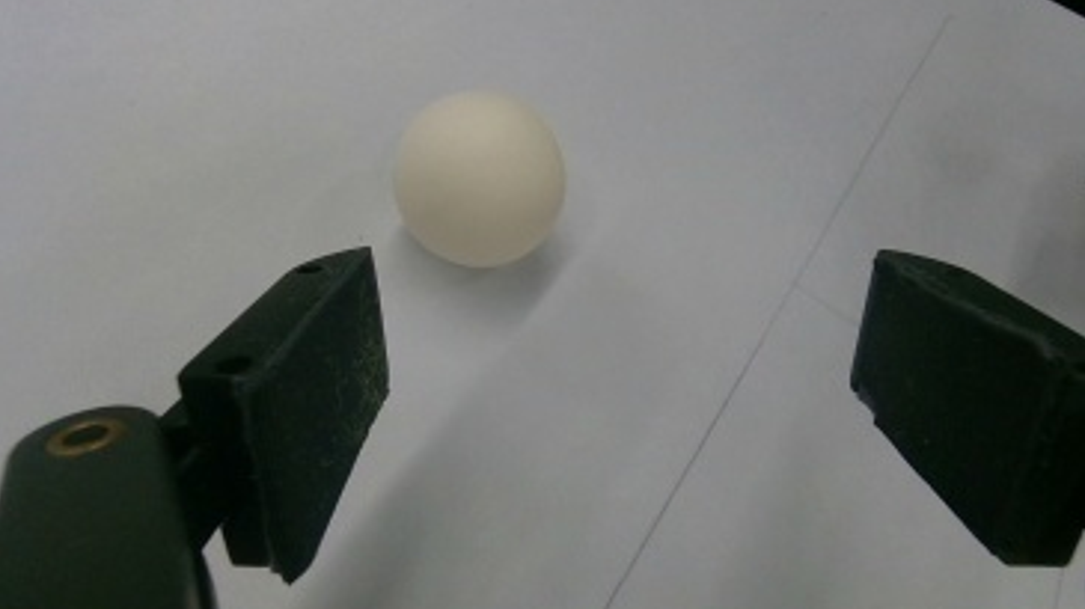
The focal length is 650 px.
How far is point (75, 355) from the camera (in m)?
0.132
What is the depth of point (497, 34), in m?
0.209
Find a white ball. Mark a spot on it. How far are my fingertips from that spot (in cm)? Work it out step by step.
Where the fingertips would meet: at (607, 316), depth ≈ 10.8 cm
White ball: at (480, 173), depth ≈ 13.4 cm
Ahead = object depth - fingertip depth = 13.4 - 10.8 = 2.6 cm
Right of the fingertips ≈ -2.5 cm
Down from the fingertips ≈ -3.1 cm
Distance = sqrt(ahead^2 + right^2 + down^2) = sqrt(2.6^2 + (-2.5)^2 + (-3.1)^2) = 4.8 cm
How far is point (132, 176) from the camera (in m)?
0.155
